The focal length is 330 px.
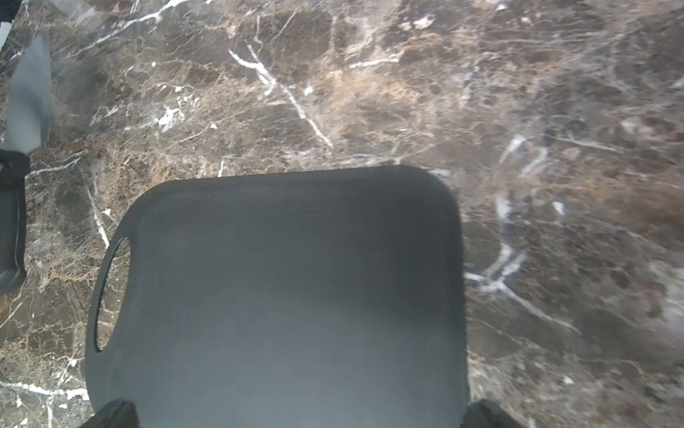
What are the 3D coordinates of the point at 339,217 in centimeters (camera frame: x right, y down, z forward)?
(-0.4, 0.3, 26.2)

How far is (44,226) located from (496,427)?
45.7 cm

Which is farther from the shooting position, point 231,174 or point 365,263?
point 231,174

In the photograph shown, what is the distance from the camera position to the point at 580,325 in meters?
0.216

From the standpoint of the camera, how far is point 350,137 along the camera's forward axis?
291 mm

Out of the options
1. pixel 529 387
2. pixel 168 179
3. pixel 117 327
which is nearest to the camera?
pixel 529 387

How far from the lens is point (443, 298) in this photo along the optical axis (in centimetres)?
23.2

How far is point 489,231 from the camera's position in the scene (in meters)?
0.242

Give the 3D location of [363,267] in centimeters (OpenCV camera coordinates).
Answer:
(1.4, 3.7, 24.9)

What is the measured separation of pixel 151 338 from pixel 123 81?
311mm

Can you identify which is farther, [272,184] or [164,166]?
[164,166]

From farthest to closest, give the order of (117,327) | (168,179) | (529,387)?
(168,179), (117,327), (529,387)

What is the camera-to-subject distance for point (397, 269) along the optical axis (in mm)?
243

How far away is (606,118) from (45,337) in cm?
50.0

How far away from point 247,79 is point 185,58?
10.1 cm

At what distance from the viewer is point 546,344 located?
0.215 m

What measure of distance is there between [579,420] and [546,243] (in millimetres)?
94

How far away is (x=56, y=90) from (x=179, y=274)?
0.364 m

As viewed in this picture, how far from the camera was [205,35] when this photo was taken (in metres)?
0.379

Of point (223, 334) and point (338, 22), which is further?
point (338, 22)

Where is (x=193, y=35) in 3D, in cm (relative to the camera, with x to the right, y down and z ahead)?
(-18.1, -20.0, 38.5)

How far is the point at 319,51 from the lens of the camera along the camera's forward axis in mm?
330

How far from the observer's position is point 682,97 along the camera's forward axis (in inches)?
9.66
